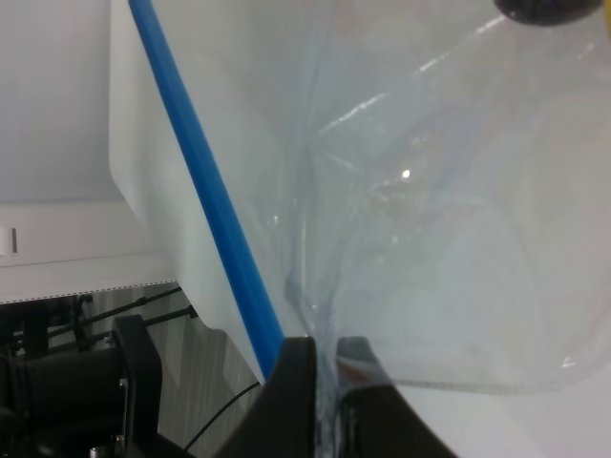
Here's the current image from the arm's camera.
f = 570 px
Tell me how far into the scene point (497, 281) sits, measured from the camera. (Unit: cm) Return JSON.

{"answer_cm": 26.0}

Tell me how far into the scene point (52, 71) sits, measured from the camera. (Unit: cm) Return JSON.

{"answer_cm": 78.4}

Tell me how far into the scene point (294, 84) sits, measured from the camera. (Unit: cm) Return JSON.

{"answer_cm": 39.7}

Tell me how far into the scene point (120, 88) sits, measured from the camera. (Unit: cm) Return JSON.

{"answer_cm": 77.7}

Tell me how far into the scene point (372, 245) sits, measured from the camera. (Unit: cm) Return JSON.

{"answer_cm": 32.9}

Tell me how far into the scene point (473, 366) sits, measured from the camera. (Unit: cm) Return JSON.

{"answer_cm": 26.9}

